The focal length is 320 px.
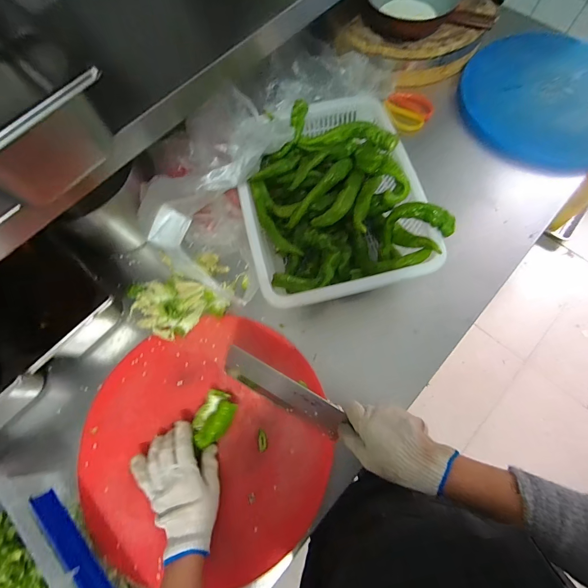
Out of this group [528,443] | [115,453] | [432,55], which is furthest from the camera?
[528,443]

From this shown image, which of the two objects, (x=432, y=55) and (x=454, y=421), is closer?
(x=432, y=55)

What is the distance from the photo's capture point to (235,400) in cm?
53.4

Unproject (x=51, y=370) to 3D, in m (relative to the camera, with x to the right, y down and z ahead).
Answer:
(-0.443, 0.141, 0.591)

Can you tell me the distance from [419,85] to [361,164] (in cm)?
33.3

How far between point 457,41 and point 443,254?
531 mm

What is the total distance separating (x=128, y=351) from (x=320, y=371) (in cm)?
36.0

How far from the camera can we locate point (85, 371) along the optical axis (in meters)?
0.59

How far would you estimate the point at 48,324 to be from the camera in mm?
597

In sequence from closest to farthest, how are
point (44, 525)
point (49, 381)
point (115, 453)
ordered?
1. point (44, 525)
2. point (115, 453)
3. point (49, 381)

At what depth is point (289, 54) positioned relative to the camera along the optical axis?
24.16 inches

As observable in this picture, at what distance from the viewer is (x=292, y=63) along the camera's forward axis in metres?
0.62

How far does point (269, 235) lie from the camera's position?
60.4 centimetres

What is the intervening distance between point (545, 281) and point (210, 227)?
1.40 m

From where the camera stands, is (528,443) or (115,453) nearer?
(115,453)

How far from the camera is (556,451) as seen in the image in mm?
1102

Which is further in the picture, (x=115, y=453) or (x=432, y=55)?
(x=432, y=55)

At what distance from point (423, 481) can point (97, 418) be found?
20.30 inches

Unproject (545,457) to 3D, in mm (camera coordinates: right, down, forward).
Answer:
(894, 581, 1099)

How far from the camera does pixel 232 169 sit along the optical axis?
44.5cm

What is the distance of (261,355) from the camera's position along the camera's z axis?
1.849 feet

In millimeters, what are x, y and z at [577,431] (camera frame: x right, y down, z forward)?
(1039, 503, 1129)

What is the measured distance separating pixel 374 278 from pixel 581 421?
48.03 inches
